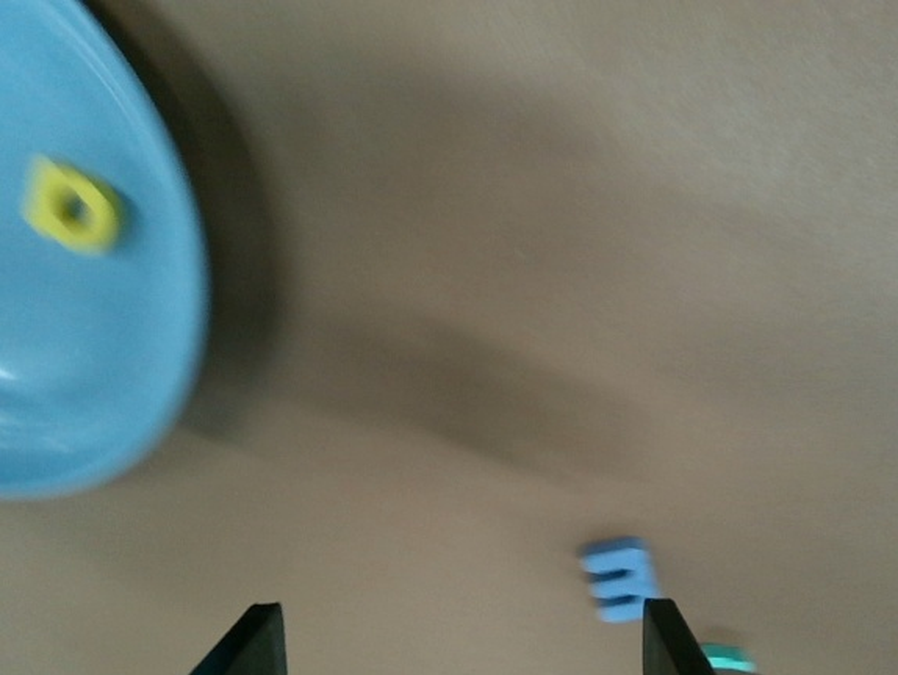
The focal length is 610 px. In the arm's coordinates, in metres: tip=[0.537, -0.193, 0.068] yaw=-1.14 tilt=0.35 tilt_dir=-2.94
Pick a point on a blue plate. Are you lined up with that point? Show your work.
Blue plate: at (94, 376)
Spot straight below the gripper: (494, 459)
Offset right in the picture ≈ -0.149 m
Offset up in the picture ≈ 0.035 m
Picture right, in the arm's axes = (cos(yaw), sin(yaw)) = (cos(-1.14), sin(-1.14)) = (0.418, -0.909)
Picture up, in the arm's axes = (-sin(yaw), cos(yaw)) = (0.909, 0.418)
Move = offset right × picture right + offset up × picture up = -0.149 × (0.418, -0.909) + 0.035 × (0.909, 0.418) = (-0.030, 0.150) m
Goal = tip + move = (0.537, -0.193) + (-0.030, 0.150) = (0.507, -0.043) m
Distance to move = √((-0.030)² + 0.150²) = 0.153 m
Lined up (within 0.02 m)? 0.153 ≥ 0.02, so no
